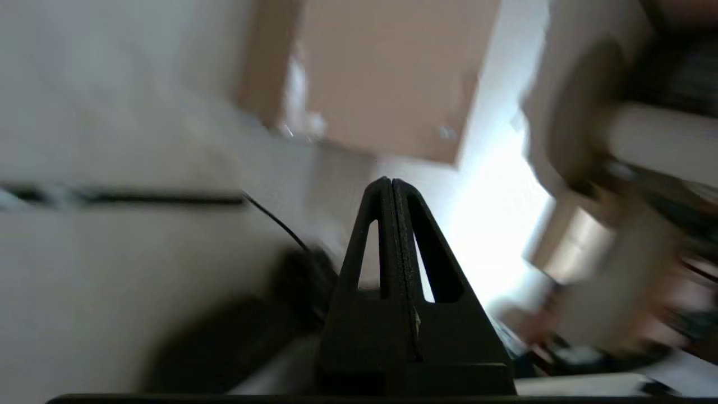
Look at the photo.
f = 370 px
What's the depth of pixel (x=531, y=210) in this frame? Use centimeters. ~111.6 cm
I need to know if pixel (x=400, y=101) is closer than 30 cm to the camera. No
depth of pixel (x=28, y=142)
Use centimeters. ~43.4 cm
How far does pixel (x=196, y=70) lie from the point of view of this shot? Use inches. ~19.7 in
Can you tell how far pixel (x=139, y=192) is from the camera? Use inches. ~20.4 in
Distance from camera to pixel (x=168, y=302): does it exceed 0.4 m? Yes
